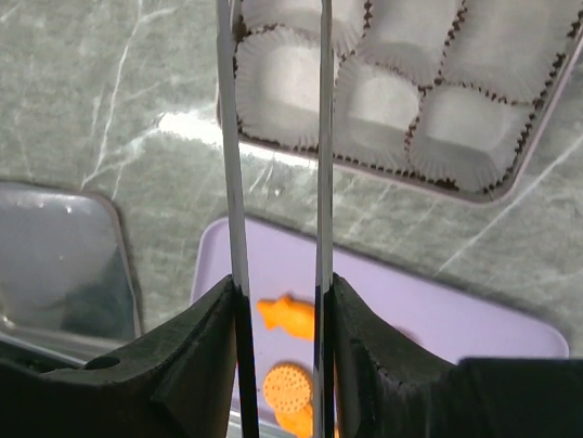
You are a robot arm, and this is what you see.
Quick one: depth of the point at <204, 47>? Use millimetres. Around 302 mm
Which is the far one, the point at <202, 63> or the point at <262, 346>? The point at <262, 346>
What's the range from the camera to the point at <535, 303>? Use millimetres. Around 322 mm
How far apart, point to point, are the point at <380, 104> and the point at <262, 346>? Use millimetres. Around 246 mm
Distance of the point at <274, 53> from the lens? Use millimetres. Around 284 mm
